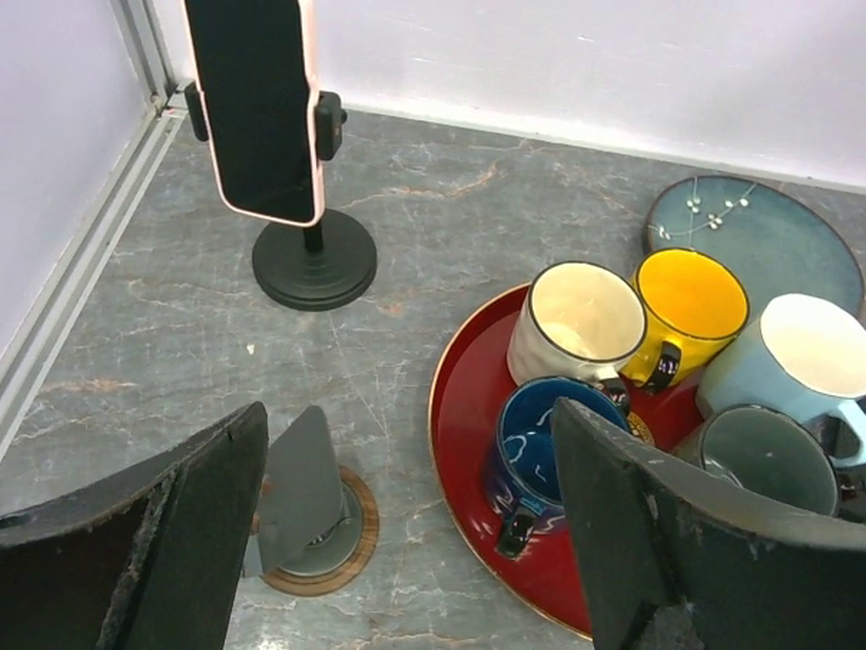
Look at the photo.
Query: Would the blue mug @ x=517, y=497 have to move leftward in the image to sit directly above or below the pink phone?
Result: yes
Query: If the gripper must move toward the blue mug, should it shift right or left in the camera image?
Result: right
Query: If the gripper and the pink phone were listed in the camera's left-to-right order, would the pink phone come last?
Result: no
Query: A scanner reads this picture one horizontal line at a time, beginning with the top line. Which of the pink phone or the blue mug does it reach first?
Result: the pink phone
